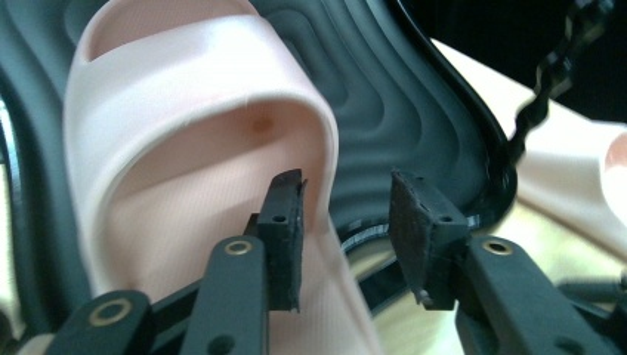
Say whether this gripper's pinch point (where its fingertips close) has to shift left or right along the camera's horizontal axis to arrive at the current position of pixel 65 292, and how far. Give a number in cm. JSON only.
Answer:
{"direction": "left", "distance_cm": 11.9}

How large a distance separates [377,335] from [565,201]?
8.75 inches

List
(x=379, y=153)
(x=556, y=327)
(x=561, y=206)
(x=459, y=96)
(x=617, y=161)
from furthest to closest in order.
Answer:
(x=617, y=161), (x=561, y=206), (x=459, y=96), (x=379, y=153), (x=556, y=327)

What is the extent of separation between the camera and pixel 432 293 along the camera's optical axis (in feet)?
0.264

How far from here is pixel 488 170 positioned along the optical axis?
0.217 metres

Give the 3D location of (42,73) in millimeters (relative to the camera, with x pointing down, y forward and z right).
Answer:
(-57, 174, -149)

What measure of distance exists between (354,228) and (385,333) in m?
0.117

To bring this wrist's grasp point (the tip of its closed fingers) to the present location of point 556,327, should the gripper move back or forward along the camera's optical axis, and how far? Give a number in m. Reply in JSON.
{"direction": "back", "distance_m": 0.065}

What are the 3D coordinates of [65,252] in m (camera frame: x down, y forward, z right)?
(0.034, 0.147, -0.114)

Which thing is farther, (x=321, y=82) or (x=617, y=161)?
(x=617, y=161)

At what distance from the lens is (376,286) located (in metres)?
0.255

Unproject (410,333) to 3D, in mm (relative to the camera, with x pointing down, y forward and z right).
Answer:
(118, 241, 73)

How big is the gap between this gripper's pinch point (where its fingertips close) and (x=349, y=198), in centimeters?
8.2

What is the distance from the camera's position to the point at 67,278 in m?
0.143

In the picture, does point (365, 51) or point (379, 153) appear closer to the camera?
point (379, 153)

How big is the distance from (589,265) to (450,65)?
217 mm

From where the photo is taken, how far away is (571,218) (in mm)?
303

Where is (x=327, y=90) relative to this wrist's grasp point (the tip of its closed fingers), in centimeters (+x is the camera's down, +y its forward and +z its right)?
(-6.9, 11.2, 0.0)

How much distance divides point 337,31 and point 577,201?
26.8 cm

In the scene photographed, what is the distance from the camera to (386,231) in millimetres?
177

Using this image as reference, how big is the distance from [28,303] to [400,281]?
0.228m

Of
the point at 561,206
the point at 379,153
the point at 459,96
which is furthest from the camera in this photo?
the point at 561,206

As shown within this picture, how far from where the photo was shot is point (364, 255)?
0.175 metres

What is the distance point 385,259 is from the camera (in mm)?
277

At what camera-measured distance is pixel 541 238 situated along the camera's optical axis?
29.7 cm

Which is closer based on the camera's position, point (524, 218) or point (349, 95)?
point (349, 95)

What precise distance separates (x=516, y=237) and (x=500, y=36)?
869mm
